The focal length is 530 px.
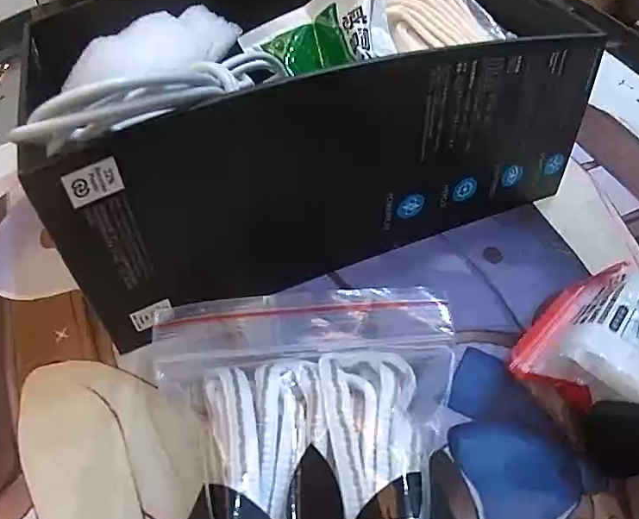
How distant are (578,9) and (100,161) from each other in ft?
1.381

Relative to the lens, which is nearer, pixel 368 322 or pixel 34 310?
pixel 368 322

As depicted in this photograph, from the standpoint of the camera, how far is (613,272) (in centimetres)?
14.3

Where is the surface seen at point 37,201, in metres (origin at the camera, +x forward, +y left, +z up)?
(0.106, 0.062, 0.015)

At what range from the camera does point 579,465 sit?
0.127 m

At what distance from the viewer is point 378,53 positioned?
0.549 feet

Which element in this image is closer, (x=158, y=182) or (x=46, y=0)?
(x=158, y=182)

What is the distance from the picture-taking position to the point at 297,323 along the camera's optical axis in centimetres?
13.2

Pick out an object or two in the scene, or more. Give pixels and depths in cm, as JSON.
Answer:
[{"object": "black box", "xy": [326, 165], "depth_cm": 14.1}]

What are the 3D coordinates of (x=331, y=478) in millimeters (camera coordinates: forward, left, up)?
(100, -2, -44)

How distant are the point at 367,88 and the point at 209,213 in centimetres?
5.1

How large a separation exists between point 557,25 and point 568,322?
10.5 cm

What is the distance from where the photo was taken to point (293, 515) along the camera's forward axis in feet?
0.309

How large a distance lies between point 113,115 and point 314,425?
0.255ft

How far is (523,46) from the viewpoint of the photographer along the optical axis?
137mm

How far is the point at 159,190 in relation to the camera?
12.2cm

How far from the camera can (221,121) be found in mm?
117

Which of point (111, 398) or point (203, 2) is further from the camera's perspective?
point (203, 2)
